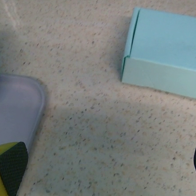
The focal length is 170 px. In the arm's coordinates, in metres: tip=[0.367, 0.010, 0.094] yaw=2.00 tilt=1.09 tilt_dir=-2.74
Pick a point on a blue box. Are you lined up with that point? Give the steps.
Blue box: at (188, 62)
Where the gripper would land if lowered vertically: (105, 177)
Error right in the image ~ 0.087 m
Error up in the image ~ 0.108 m
Image right, in the arm's axes = (cos(yaw), sin(yaw)) = (cos(2.00), sin(2.00)) = (-0.416, 0.909)
Image up, in the arm's axes = (-sin(yaw), cos(yaw)) = (-0.909, -0.416)
Move = error right * image right + error up * image up = 0.087 * (-0.416, 0.909) + 0.108 * (-0.909, -0.416) = (-0.134, 0.034) m
Target = tip + move = (0.367, 0.010) + (-0.134, 0.034) = (0.233, 0.044) m
Length of the move = sqrt((-0.134)**2 + 0.034**2) = 0.138 m
Lined up (within 0.02 m)? 0.138 >= 0.02, so no
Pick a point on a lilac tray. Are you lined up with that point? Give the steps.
Lilac tray: at (8, 111)
Where the gripper would land if lowered vertically: (105, 177)
Error right in the image ~ -0.107 m
Error up in the image ~ 0.060 m
Image right, in the arm's axes = (cos(yaw), sin(yaw)) = (cos(2.00), sin(2.00)) = (-0.416, 0.909)
Image up, in the arm's axes = (-sin(yaw), cos(yaw)) = (-0.909, -0.416)
Move = error right * image right + error up * image up = -0.107 * (-0.416, 0.909) + 0.060 * (-0.909, -0.416) = (-0.010, -0.122) m
Target = tip + move = (0.367, 0.010) + (-0.010, -0.122) = (0.357, -0.112) m
Length of the move = sqrt((-0.010)**2 + (-0.122)**2) = 0.122 m
Lined up (within 0.02 m)? 0.122 >= 0.02, so no
